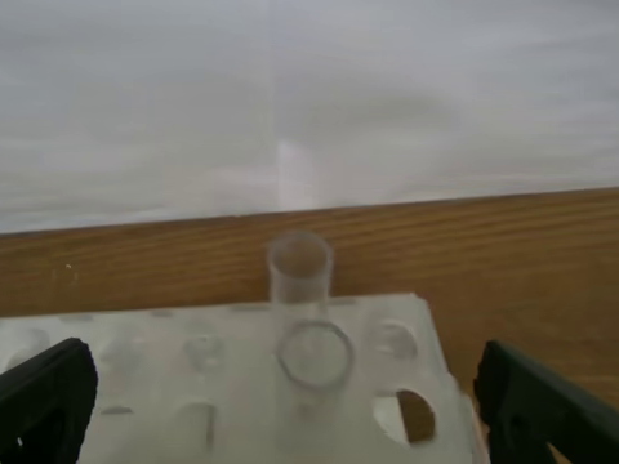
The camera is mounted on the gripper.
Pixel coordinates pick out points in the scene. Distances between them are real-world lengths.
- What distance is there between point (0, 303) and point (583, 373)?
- 34.9 cm
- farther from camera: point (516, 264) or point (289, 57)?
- point (516, 264)
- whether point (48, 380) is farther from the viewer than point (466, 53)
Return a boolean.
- false
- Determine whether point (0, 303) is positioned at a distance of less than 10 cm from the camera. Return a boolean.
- false
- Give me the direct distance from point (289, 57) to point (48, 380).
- 20.4 cm
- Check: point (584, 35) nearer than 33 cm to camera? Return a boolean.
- true
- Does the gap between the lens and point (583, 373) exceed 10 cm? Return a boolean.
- true
